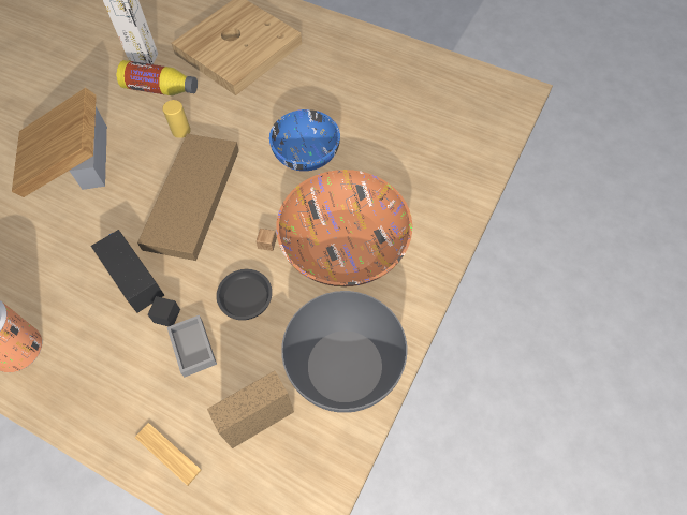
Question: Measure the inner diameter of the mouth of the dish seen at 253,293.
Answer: 76 millimetres

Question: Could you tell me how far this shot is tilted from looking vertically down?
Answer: 29 deg

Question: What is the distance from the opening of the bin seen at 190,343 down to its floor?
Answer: 16 millimetres

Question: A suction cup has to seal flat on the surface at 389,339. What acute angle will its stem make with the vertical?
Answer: 65 deg

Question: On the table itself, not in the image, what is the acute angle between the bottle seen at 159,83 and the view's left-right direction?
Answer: 13 deg

